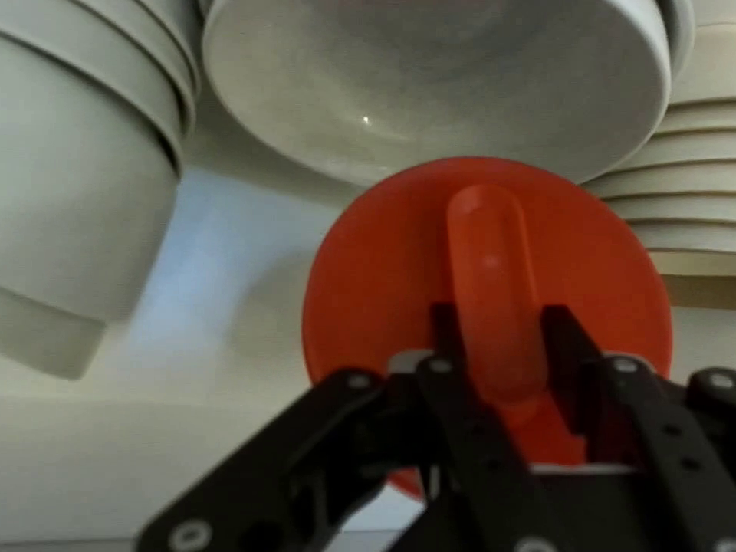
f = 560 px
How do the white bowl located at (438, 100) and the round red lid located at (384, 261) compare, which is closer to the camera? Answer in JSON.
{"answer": "round red lid"}

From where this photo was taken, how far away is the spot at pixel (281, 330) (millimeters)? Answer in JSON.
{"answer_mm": 340}

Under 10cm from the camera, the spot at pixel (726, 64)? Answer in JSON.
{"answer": false}

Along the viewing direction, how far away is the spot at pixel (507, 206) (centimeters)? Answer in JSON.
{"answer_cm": 17.7}

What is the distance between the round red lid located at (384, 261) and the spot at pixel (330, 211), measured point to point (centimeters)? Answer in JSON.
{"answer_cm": 17.1}

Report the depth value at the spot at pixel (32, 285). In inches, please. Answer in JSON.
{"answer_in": 6.7}

